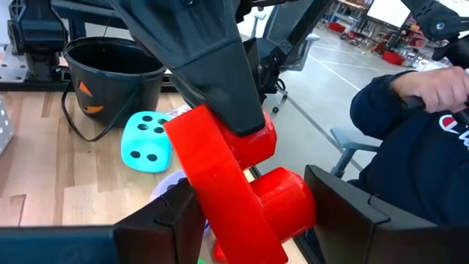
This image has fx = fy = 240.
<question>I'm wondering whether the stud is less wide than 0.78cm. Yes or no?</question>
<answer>No.</answer>
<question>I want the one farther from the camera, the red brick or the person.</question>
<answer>Looks like the person.</answer>
